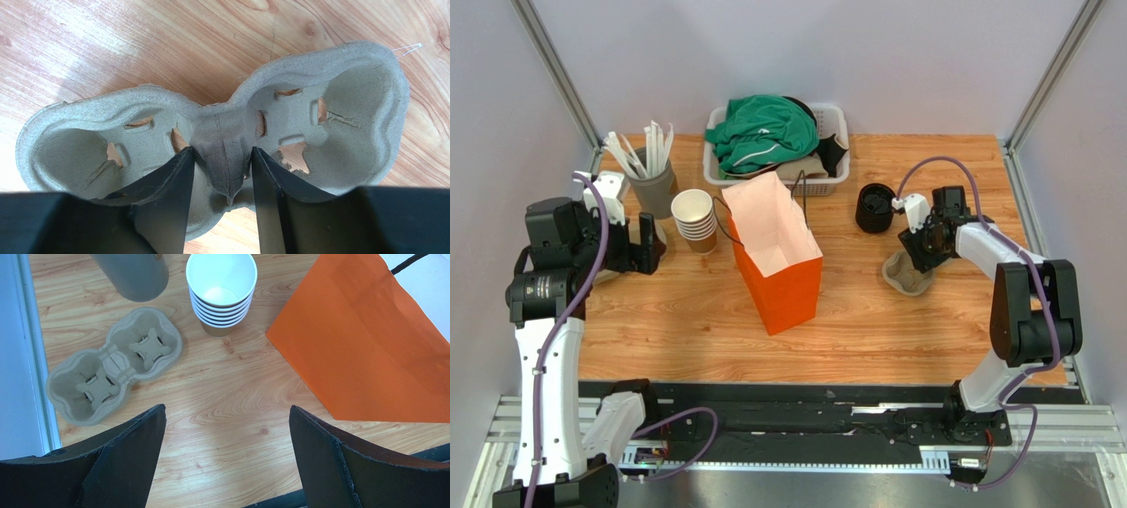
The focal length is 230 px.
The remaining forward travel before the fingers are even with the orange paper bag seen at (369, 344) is 10 centimeters.
